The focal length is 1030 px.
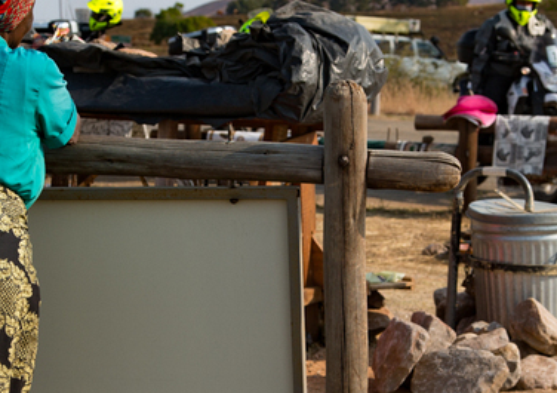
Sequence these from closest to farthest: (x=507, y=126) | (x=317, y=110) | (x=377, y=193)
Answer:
(x=317, y=110) < (x=507, y=126) < (x=377, y=193)

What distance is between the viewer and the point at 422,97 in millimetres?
27141

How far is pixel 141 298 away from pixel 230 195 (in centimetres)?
44

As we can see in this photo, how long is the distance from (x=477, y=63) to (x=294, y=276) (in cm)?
968

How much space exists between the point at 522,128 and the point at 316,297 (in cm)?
554

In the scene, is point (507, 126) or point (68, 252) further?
point (507, 126)

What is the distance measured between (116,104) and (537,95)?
25.4 ft

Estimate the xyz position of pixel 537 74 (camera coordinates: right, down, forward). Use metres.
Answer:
(2.91, -1.36, 11.86)

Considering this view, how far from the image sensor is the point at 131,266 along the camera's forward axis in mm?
3175

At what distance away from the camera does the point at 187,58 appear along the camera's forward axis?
5281 mm

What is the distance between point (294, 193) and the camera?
2991mm

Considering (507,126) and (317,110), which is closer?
(317,110)

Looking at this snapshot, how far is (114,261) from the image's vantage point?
318 centimetres

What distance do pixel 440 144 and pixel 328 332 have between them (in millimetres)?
9654

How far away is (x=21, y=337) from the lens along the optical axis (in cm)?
275

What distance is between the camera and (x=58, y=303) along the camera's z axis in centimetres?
324

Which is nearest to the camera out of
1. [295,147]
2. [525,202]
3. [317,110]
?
[295,147]

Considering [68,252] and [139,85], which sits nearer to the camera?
[68,252]

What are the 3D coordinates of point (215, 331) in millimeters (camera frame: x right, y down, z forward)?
(-193, 412, 3133)

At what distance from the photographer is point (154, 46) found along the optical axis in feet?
125

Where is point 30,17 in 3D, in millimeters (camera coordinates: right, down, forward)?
(-673, -484, 2838)

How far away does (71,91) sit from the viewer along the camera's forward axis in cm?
520

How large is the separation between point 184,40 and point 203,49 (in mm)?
212
